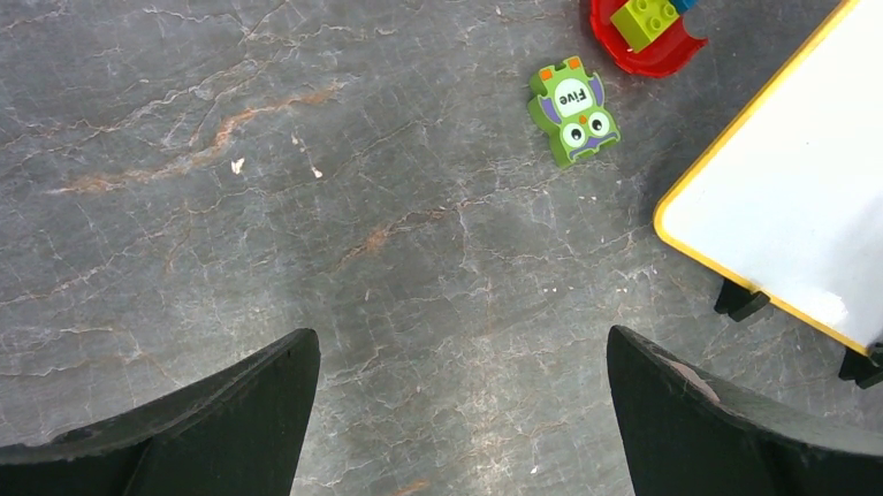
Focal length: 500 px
The approach-axis offset between the TCP and the whiteboard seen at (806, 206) is 0.178 m.
The green owl block seen at (565, 108) lies ahead of the gripper tips, along the gripper axis, by 0.237 m.
To line up with the green owl block seen at (565, 108), the gripper must shift right.
